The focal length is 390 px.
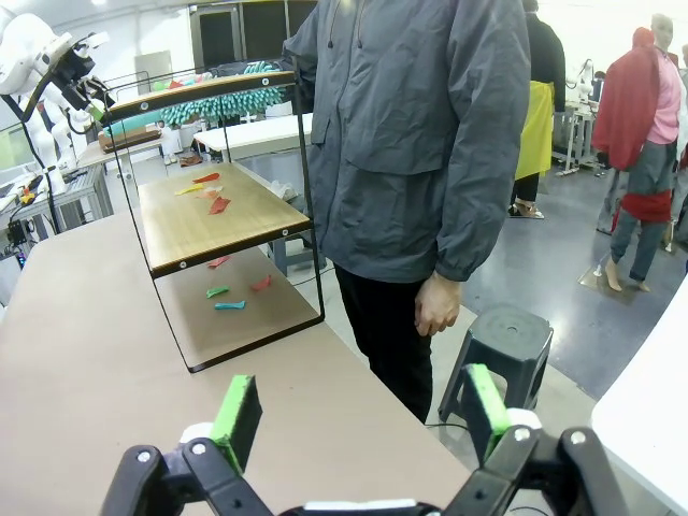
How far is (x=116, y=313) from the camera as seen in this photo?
0.60 metres

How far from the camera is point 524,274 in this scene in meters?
2.10

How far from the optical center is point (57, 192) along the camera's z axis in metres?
1.86

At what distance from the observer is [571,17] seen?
3.81 m

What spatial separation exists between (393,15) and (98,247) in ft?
2.78

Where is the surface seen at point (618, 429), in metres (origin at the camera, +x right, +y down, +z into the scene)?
(0.317, 0.186, 0.339)

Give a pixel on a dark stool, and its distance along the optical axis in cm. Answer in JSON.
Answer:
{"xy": [500, 344], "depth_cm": 110.6}

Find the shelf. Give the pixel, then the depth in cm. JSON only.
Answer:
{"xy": [216, 220], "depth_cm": 50.1}

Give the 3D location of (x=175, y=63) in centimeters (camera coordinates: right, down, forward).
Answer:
(-273.3, -332.2, 525.8)

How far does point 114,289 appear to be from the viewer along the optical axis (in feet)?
2.20

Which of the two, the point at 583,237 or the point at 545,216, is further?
the point at 545,216

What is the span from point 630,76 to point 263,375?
2.04 m

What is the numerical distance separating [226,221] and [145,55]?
6.19 m

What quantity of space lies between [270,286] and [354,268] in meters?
0.17

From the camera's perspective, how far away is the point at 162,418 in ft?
1.35

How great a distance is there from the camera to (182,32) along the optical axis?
5086 millimetres

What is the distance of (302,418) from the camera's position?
413 mm

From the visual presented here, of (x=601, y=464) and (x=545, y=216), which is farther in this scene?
(x=545, y=216)

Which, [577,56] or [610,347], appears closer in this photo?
[610,347]
